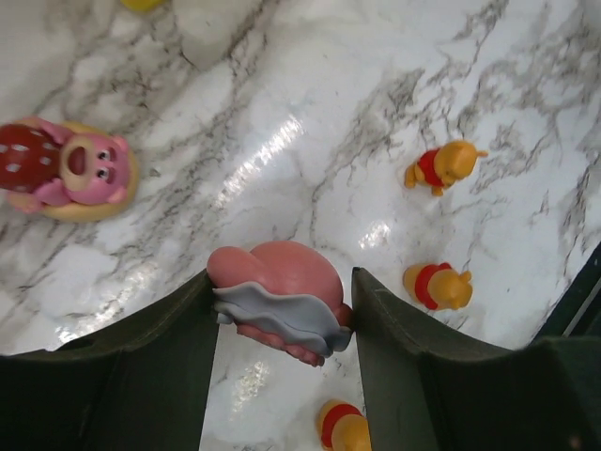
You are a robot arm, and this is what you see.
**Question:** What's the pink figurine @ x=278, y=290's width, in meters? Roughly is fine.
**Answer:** 0.04 meters or so.

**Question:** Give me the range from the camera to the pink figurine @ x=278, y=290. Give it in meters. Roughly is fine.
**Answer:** It's about 0.12 meters away.

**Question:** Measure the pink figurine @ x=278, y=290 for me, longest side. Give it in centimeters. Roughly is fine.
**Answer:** Roughly 5 centimeters at its longest.

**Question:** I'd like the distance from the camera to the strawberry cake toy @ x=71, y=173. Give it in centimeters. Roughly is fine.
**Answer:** It's 18 centimeters away.

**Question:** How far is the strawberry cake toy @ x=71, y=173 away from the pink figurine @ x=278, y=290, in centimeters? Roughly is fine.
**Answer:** They're about 13 centimeters apart.

